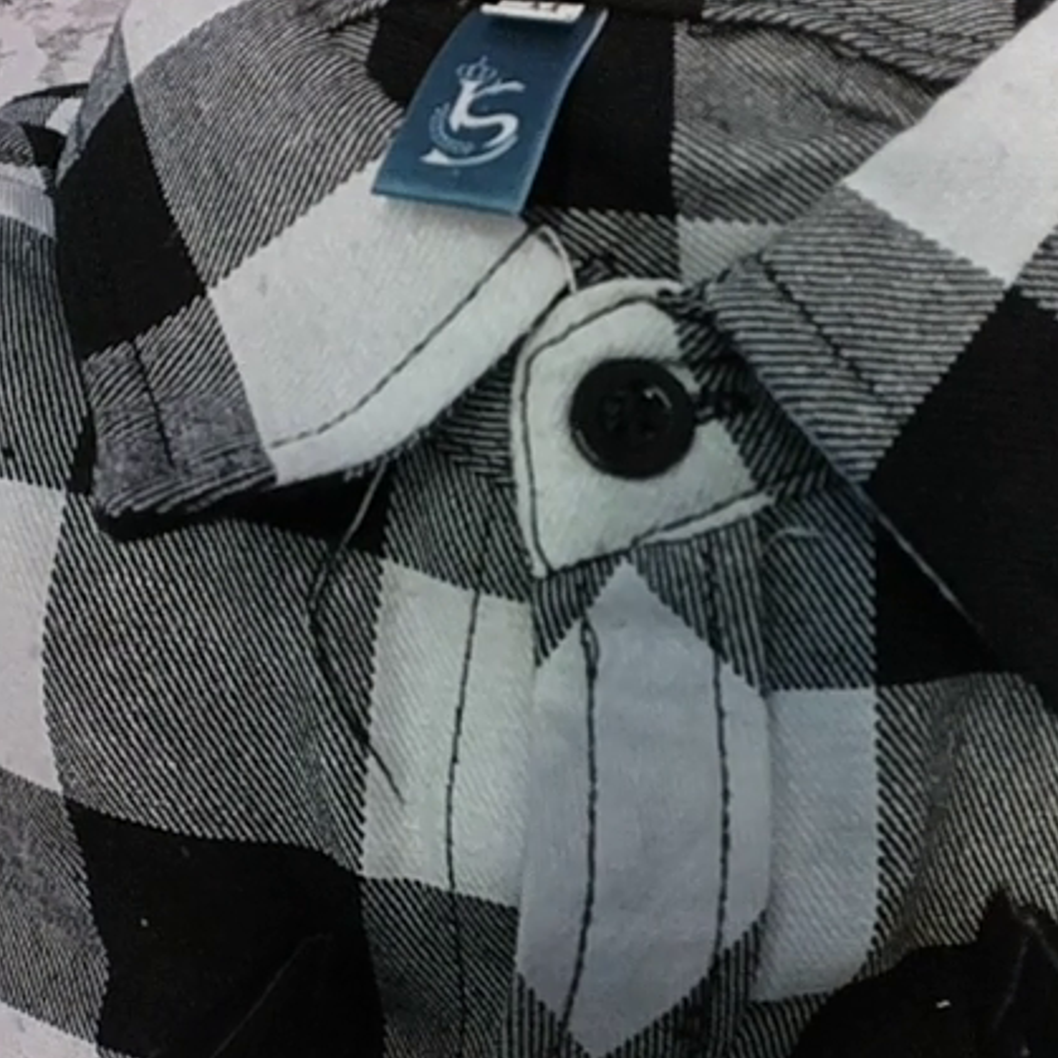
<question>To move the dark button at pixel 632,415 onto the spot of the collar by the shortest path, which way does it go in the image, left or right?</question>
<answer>right</answer>
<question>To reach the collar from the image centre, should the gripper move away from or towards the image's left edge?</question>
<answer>away from</answer>
